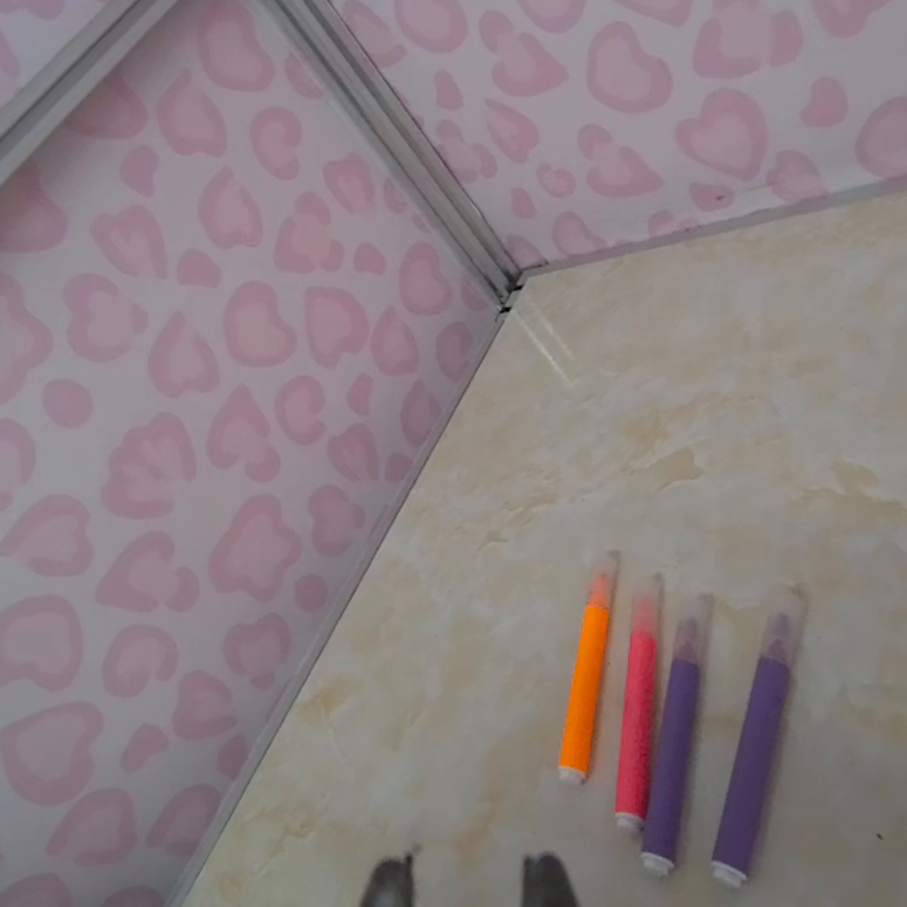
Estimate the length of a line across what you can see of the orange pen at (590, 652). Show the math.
Actual span: about 13.5 cm
Endpoints: (572, 782), (604, 558)
Span in the image = sqrt((604 - 572)^2 + (782 - 558)^2) = 226 px
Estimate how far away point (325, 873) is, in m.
0.50
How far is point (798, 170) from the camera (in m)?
0.61
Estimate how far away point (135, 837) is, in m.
0.64
